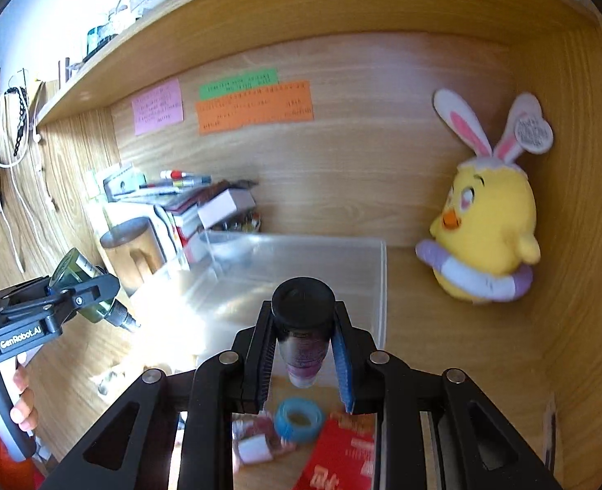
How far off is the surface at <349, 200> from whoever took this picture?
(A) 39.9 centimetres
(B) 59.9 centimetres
A
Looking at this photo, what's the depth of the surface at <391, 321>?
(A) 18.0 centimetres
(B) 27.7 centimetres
B
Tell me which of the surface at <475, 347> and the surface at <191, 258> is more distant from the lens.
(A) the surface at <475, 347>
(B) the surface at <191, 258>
B
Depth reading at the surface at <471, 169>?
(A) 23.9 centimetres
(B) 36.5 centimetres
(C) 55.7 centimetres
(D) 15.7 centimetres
A
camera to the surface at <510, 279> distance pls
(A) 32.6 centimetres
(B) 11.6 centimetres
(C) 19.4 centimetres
C
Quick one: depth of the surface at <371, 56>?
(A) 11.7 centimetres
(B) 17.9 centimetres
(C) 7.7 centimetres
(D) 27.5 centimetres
D
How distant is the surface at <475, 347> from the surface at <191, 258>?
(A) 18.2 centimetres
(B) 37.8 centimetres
B
